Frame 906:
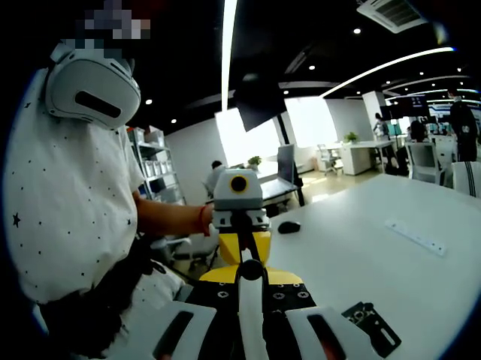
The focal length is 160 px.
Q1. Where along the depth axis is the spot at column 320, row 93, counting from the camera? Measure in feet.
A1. 14.5 ft

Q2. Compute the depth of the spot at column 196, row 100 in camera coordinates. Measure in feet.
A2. 10.7 ft

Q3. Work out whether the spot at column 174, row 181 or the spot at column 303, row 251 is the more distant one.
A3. the spot at column 174, row 181

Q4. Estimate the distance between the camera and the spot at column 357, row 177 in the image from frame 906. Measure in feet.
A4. 10.3 ft

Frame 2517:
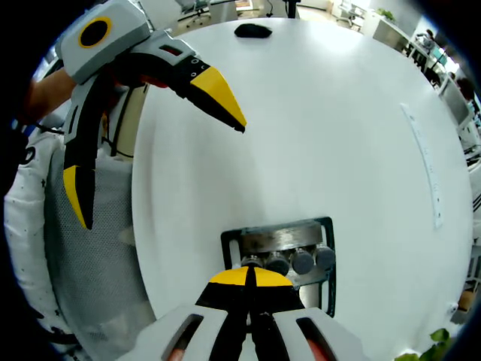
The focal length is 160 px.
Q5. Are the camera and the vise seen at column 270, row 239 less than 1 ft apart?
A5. yes

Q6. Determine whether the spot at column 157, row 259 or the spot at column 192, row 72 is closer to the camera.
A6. the spot at column 192, row 72

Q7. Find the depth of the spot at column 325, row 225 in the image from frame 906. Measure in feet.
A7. 2.0 ft

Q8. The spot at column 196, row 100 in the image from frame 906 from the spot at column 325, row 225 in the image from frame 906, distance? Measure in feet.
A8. 12.7 ft

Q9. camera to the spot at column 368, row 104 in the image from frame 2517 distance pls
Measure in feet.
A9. 0.7 ft

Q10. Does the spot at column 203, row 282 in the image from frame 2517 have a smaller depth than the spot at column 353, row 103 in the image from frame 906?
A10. yes

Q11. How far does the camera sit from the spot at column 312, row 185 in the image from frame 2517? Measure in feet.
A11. 0.6 ft

